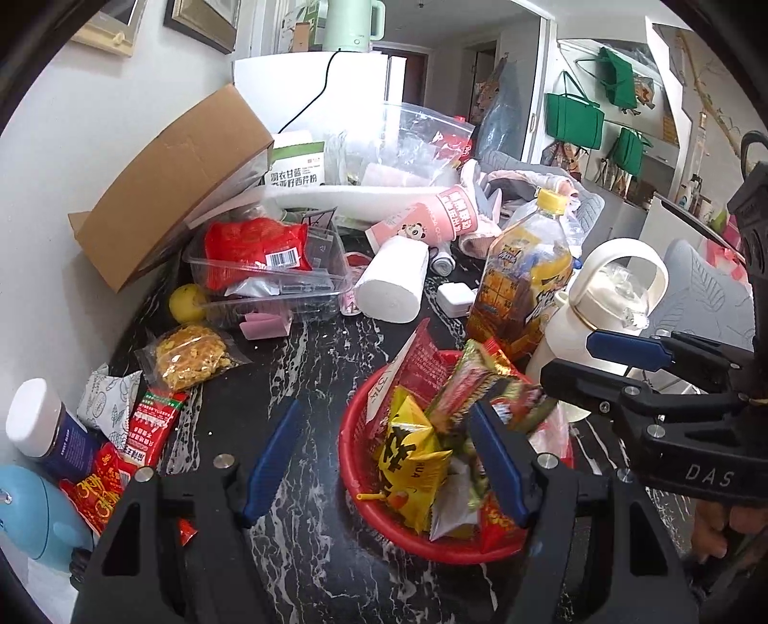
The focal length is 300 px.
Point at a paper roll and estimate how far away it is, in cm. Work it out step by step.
Location: (388, 293)
Edge pixels: (363, 273), (423, 284)
Apparent size = sqrt((423 - 363)^2 + (284 - 273)^2) = 61 px
True size ≈ 7.5 cm
Depth = focal length * true size / apparent size = 300 * 7.5 / 61 = 36.9 cm
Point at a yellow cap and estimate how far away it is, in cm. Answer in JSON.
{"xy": [547, 200], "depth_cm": 22.8}
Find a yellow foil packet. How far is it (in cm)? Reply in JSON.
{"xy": [412, 460], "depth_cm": 14.6}
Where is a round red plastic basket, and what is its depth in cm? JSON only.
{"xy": [358, 469], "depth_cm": 17.6}
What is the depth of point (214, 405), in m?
0.253
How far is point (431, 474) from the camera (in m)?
0.145
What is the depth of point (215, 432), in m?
0.232
